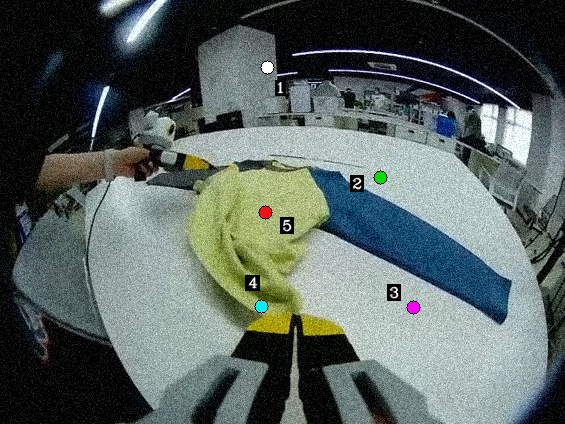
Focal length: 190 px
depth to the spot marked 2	37.5 centimetres.
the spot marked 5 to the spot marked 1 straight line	342.0 centimetres.
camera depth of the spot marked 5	26.7 centimetres.
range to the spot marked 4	13.4 centimetres.
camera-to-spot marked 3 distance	13.8 centimetres.
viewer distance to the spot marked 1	232.6 centimetres.
